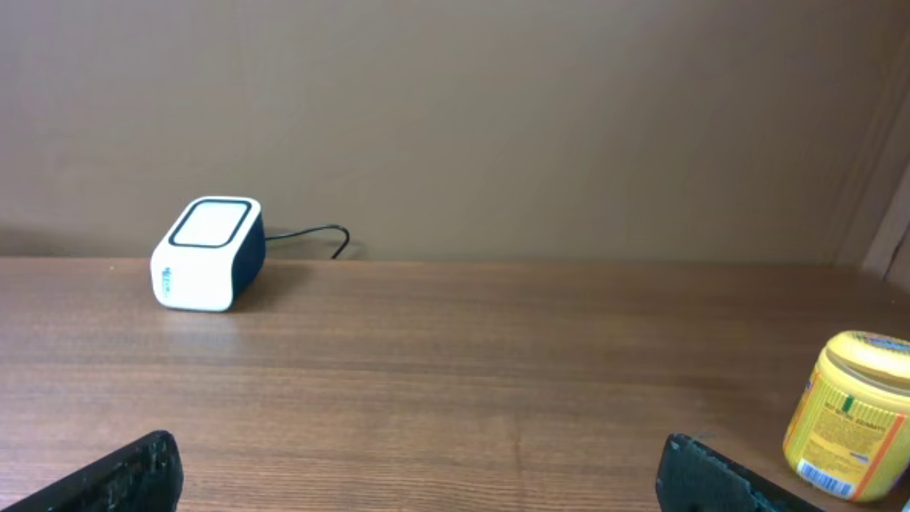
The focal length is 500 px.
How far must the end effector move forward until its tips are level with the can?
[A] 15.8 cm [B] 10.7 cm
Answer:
[A] 15.8 cm
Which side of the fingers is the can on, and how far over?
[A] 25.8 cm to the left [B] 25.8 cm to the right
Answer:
[B] 25.8 cm to the right
